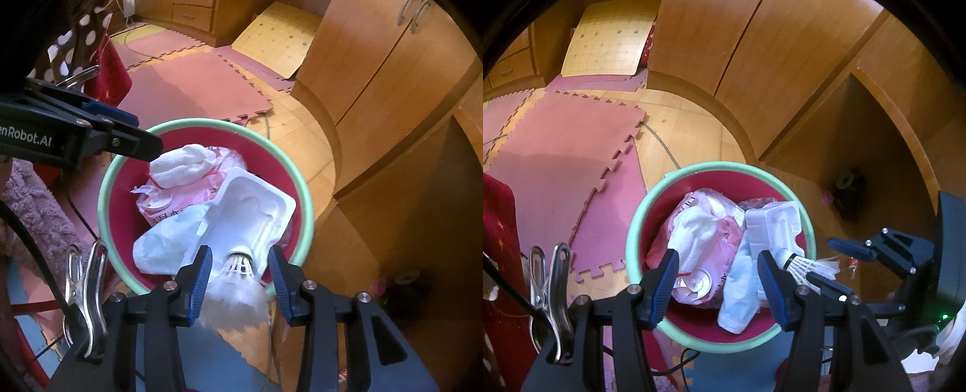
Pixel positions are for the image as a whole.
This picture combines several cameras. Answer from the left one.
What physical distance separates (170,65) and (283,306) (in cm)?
98.0

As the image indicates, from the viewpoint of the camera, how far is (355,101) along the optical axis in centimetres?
39.7

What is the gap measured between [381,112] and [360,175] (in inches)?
6.71

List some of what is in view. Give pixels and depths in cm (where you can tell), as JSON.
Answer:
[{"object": "white foam tray", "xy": [251, 210], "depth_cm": 17.9}, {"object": "white shuttlecock", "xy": [239, 281]}, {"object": "pale sock", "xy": [169, 241], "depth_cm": 17.2}]

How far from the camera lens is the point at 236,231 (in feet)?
0.58

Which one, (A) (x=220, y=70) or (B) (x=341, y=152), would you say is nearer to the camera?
(B) (x=341, y=152)

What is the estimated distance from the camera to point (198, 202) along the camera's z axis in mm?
203

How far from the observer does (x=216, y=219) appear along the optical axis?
0.566 ft

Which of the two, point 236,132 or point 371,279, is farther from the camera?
point 371,279

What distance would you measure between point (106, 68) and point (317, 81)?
0.65 m

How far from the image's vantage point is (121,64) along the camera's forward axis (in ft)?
0.93

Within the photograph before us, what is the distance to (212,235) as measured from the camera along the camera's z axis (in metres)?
0.17

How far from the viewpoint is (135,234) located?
0.21m

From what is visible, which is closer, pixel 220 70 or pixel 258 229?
pixel 258 229

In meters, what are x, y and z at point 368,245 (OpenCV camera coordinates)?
(0.290, 0.104, 0.327)

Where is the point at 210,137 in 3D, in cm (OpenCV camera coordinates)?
(-3.8, -8.6, 24.6)

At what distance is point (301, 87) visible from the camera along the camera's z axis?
626 mm

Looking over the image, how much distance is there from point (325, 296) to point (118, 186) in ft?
0.76
